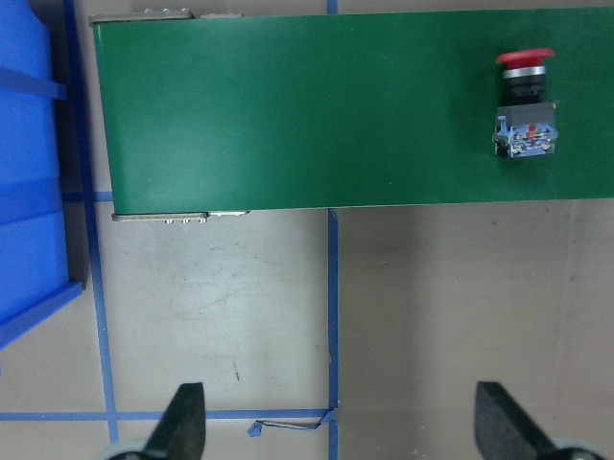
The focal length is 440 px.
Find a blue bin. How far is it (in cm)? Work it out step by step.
Position in the image: (35, 287)
Endpoints: (40, 23), (40, 322)
Apparent size = 322 - 23 = 299 px
Real size: about 25.9 cm
Depth = focal length * real size / apparent size = 440 * 25.9 / 299 = 38.1 cm
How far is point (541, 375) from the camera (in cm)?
47.7
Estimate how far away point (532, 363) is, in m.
0.47
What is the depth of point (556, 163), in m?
0.36
